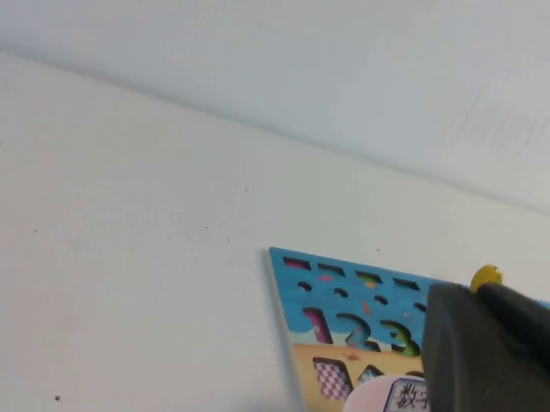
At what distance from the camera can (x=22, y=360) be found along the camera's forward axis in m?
0.292

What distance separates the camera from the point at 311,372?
34.9 cm

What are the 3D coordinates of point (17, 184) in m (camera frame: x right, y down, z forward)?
(-0.221, -0.022, 0.451)

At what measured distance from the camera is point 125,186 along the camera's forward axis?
1.664 ft

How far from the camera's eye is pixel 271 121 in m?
0.784

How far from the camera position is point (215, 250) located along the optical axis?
1.485 ft

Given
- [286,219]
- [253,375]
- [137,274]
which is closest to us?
[253,375]

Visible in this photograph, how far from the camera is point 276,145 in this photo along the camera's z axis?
29.72 inches

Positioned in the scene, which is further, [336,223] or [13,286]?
[336,223]

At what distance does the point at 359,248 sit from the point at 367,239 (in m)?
0.028

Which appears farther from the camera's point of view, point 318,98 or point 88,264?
point 318,98

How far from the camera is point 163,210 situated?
0.487m

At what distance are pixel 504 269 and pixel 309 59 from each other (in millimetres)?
378

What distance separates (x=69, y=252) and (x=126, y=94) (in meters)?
0.412

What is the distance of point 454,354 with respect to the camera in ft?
0.311

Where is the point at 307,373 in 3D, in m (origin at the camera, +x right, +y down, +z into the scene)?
(0.020, 0.108, 0.347)

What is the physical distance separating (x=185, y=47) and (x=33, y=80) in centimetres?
20.0

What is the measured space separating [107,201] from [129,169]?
0.253ft

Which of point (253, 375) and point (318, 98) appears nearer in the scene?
point (253, 375)

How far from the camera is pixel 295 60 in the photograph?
737 mm

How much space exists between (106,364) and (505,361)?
27.3 cm

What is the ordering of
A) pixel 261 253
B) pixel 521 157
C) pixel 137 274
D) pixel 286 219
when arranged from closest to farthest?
pixel 137 274
pixel 261 253
pixel 286 219
pixel 521 157

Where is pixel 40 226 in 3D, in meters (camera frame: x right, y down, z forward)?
(-0.183, 0.012, 0.408)
